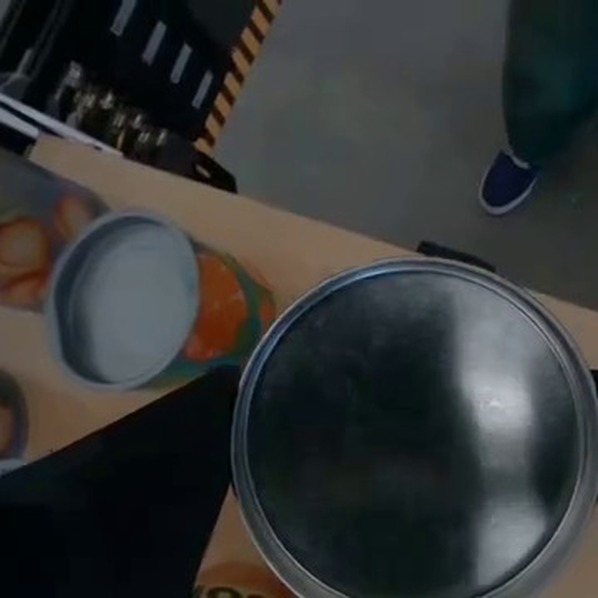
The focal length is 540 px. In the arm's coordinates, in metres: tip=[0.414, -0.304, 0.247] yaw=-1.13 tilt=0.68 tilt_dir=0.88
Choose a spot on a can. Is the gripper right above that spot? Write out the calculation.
Can: pixel (416, 436)
Spot straight below the gripper: (425, 397)
Error right in the picture: about 0.001 m
Error up in the picture: about -0.007 m
Picture right, in the arm's axes = (cos(yaw), sin(yaw)) = (cos(-1.13), sin(-1.13)) = (0.427, -0.904)
Picture up, in the arm's axes = (-sin(yaw), cos(yaw)) = (0.904, 0.427)
Move = error right * picture right + error up * picture up = 0.001 * (0.427, -0.904) + (-0.007) * (0.904, 0.427) = (-0.006, -0.004) m
New position = tip + move = (0.414, -0.304) + (-0.006, -0.004) = (0.408, -0.308) m
Length of the move = sqrt((-0.006)^2 + (-0.004)^2) = 0.007 m
Lined up (within 0.02 m)? 0.007 < 0.02, so yes
